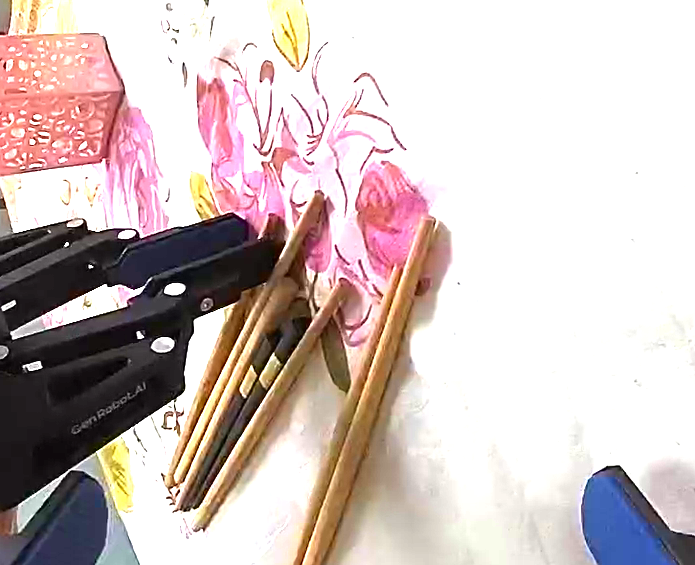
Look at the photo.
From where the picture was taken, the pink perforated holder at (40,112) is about 31.9 cm away.
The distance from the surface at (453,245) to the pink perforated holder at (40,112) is 28.7 cm.
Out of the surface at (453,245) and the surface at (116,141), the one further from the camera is the surface at (116,141).
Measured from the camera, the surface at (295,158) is 21.1 cm away.
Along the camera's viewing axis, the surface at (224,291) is 20.6 cm out.
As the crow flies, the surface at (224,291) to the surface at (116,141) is 21.4 cm.
